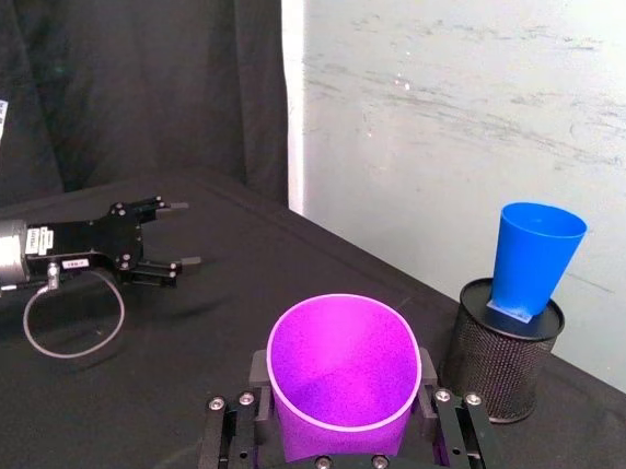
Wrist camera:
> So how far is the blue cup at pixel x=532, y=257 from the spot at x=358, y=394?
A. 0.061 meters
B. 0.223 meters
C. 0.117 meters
B
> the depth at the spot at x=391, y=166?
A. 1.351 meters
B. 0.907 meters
B
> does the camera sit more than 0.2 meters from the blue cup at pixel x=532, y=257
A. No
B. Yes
B
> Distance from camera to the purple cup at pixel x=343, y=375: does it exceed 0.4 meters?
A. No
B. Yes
A
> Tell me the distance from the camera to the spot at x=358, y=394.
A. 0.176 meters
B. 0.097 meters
A
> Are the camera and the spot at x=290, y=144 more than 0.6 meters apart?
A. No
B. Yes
B
